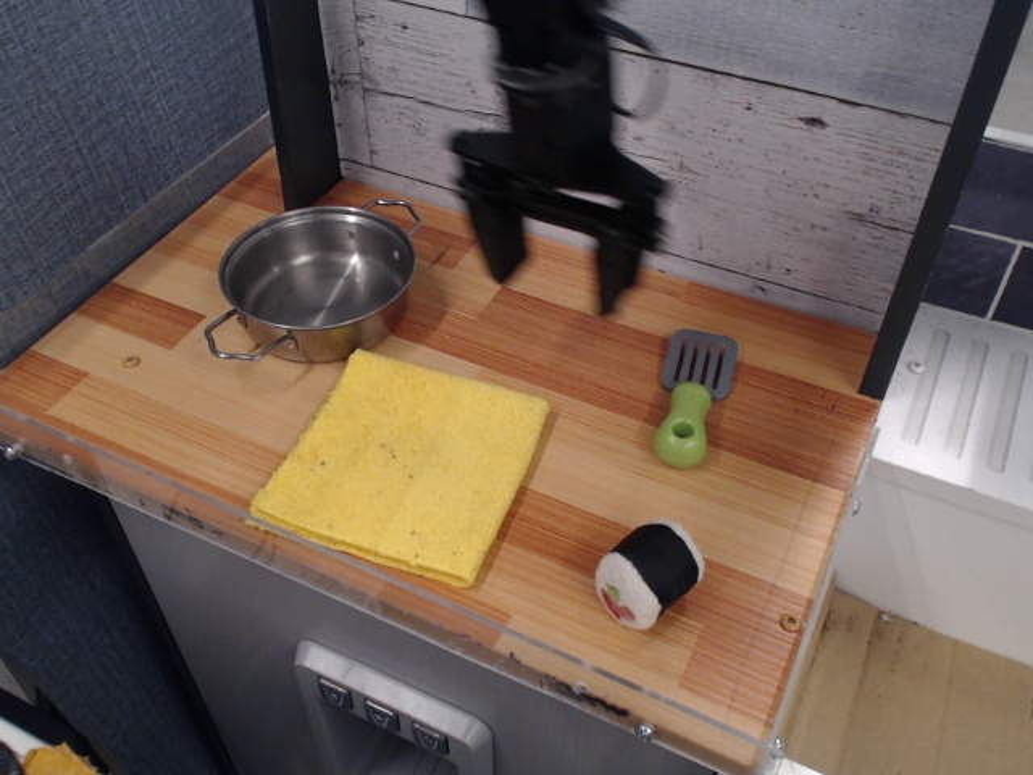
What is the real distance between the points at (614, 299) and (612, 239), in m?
0.034
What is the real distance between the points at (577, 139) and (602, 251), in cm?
4.7
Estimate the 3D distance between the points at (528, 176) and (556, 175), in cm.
1.3
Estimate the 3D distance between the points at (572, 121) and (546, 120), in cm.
1.0
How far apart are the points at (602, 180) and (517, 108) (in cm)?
4.5
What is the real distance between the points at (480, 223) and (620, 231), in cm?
7.4
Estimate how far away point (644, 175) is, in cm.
40.3
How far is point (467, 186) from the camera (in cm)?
43.7
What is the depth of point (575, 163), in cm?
40.5
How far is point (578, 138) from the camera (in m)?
0.400
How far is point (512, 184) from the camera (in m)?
0.440
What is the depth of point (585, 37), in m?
0.372
